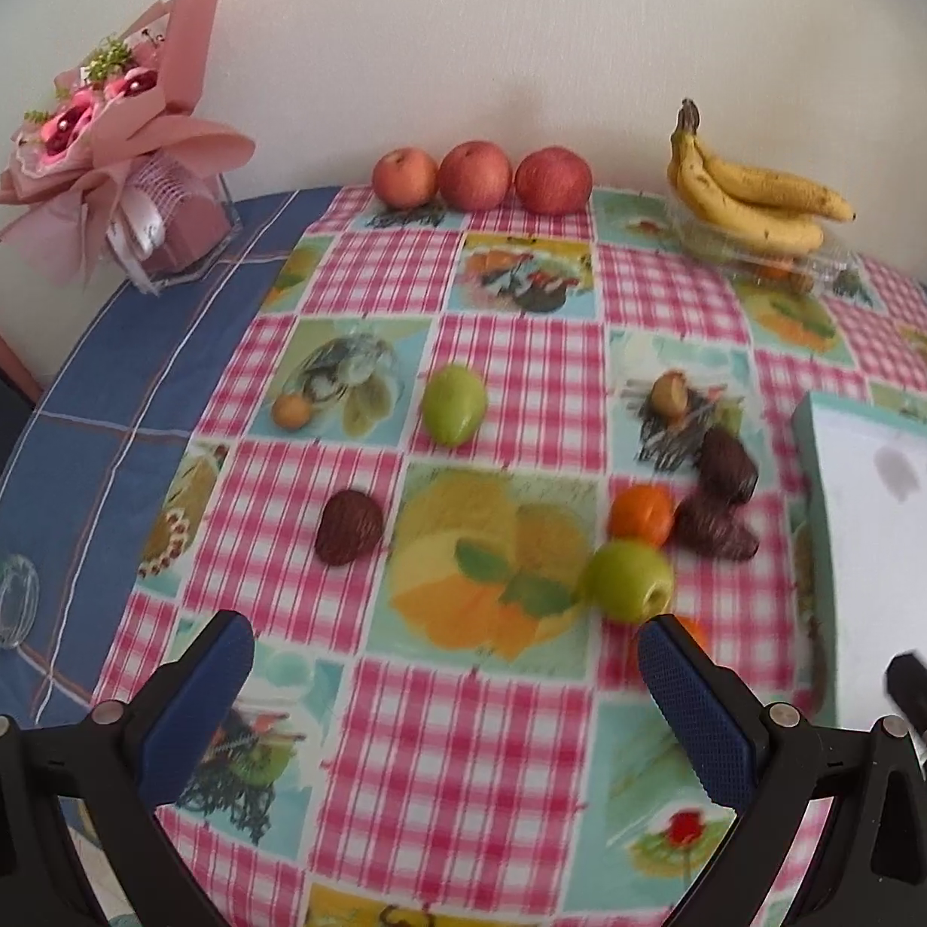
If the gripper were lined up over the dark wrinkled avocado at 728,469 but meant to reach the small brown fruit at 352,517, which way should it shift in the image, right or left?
left

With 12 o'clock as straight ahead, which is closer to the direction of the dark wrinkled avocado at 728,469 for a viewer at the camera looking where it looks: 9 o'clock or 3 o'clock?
3 o'clock

